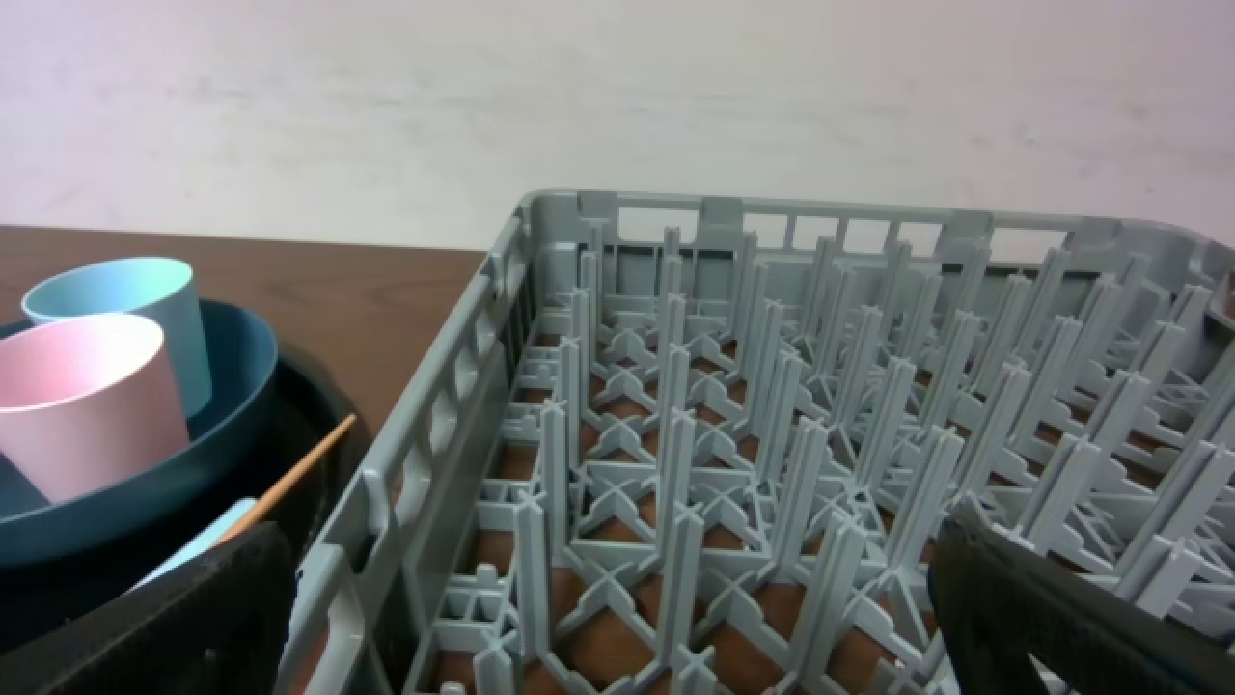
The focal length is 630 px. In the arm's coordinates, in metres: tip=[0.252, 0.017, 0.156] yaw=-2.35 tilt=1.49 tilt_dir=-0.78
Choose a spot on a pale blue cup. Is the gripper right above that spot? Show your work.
Pale blue cup: pixel (130, 286)
Where the gripper would land: below the image
Error right in the image ~ -0.279 m
Error up in the image ~ 0.261 m
Image right, in the arm's axes = (cos(yaw), sin(yaw)) = (cos(-2.35), sin(-2.35)) = (-0.703, -0.711)
Image up, in the arm's axes = (-sin(yaw), cos(yaw)) = (0.711, -0.703)
Move = error right * image right + error up * image up = -0.279 * (-0.703, -0.711) + 0.261 * (0.711, -0.703) = (0.382, 0.015) m
Goal = tip + move = (0.252, 0.017) + (0.382, 0.015) = (0.634, 0.032) m
Distance to move = sqrt(0.382**2 + 0.015**2) = 0.382 m
Lined up (within 0.02 m)? 0.382 >= 0.02, so no
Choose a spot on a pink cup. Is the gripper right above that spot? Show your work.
Pink cup: pixel (91, 412)
Where the gripper would land: below the image
Error right in the image ~ -0.213 m
Error up in the image ~ 0.141 m
Image right, in the arm's axes = (cos(yaw), sin(yaw)) = (cos(-2.35), sin(-2.35)) = (-0.703, -0.711)
Image up, in the arm's axes = (-sin(yaw), cos(yaw)) = (0.711, -0.703)
Move = error right * image right + error up * image up = -0.213 * (-0.703, -0.711) + 0.141 * (0.711, -0.703) = (0.250, 0.052) m
Goal = tip + move = (0.252, 0.017) + (0.250, 0.052) = (0.502, 0.069) m
Distance to move = sqrt(0.250**2 + 0.052**2) = 0.255 m
Lined up (within 0.02 m)? 0.255 >= 0.02, so no
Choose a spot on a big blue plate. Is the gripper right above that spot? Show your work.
Big blue plate: pixel (49, 531)
Where the gripper would land: below the image
Error right in the image ~ -0.234 m
Error up in the image ~ 0.120 m
Image right, in the arm's axes = (cos(yaw), sin(yaw)) = (cos(-2.35), sin(-2.35)) = (-0.703, -0.711)
Image up, in the arm's axes = (-sin(yaw), cos(yaw)) = (0.711, -0.703)
Move = error right * image right + error up * image up = -0.234 * (-0.703, -0.711) + 0.120 * (0.711, -0.703) = (0.250, 0.082) m
Goal = tip + move = (0.252, 0.017) + (0.250, 0.082) = (0.502, 0.099) m
Distance to move = sqrt(0.250**2 + 0.082**2) = 0.263 m
Lined up (within 0.02 m)? 0.263 >= 0.02, so no
